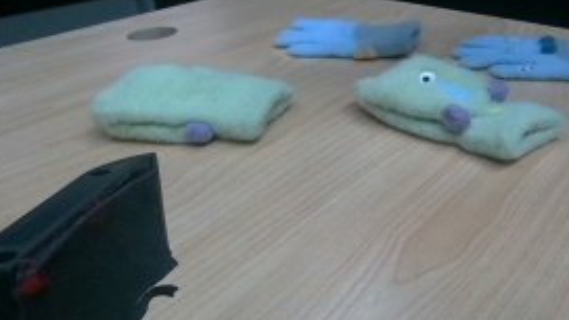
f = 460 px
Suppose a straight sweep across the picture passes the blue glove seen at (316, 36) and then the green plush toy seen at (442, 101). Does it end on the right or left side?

right

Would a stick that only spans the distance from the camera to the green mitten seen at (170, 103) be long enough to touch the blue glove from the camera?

no

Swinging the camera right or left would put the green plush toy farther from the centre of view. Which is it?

left

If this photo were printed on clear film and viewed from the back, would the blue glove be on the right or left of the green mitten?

left

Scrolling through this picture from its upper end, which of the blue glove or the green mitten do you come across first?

the blue glove

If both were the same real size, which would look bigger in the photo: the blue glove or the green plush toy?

the green plush toy

